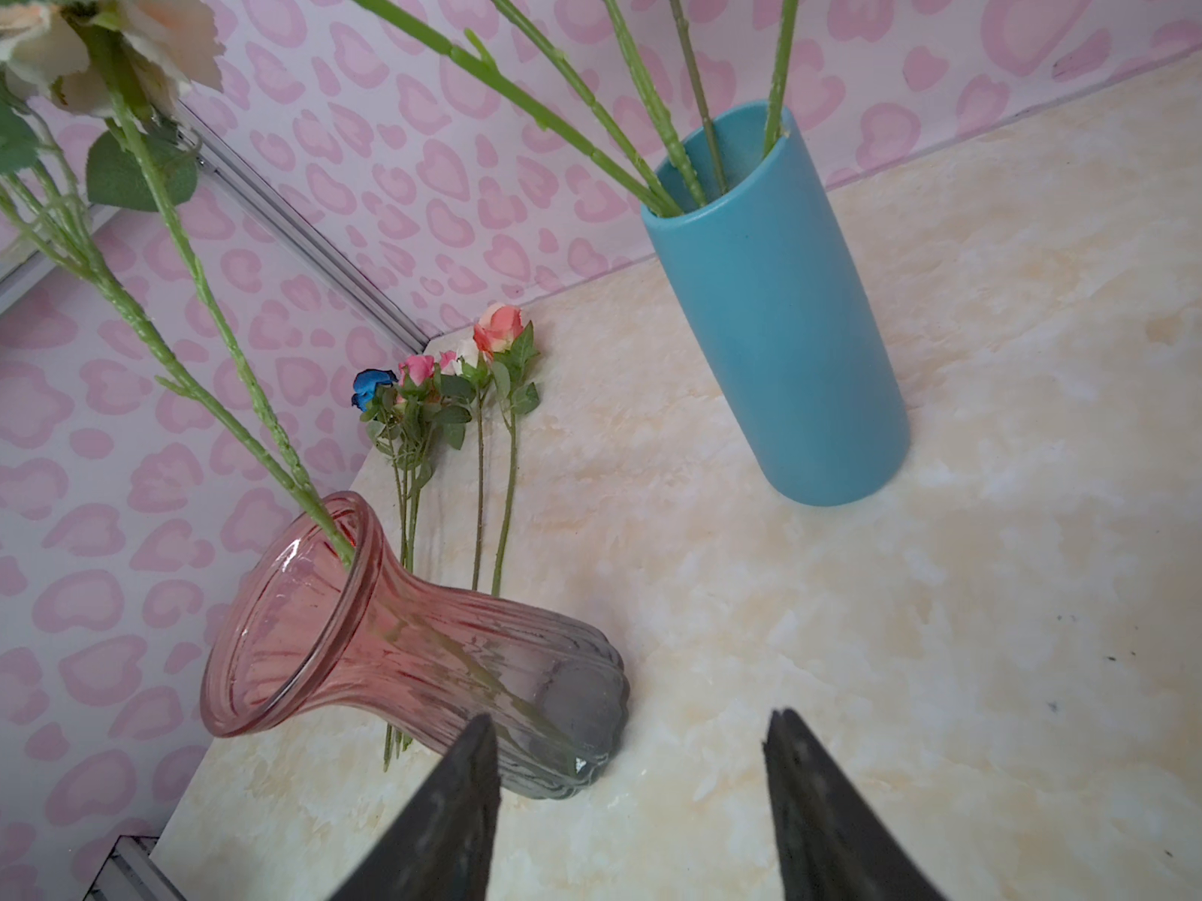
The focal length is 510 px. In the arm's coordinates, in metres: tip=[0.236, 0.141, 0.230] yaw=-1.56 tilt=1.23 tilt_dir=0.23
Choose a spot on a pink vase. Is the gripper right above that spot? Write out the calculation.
Pink vase: pixel (412, 639)
Where the gripper would land: (871, 836)
Offset right in the image ≈ -0.149 m
Offset up in the image ≈ 0.067 m
Image right, in the arm's axes = (cos(yaw), sin(yaw)) = (cos(-1.56), sin(-1.56)) = (0.011, -1.000)
Image up, in the arm's axes = (-sin(yaw), cos(yaw)) = (1.000, 0.011)
Move = offset right · image right + offset up · image up = -0.149 · (0.011, -1.000) + 0.067 · (1.000, 0.011) = (0.065, 0.150) m
Target = tip + move = (0.236, 0.141) + (0.065, 0.150) = (0.301, 0.291) m
Length of the move = √(0.065² + 0.150²) = 0.163 m
Lined up (within 0.02 m)? 0.163 ≥ 0.02, so no
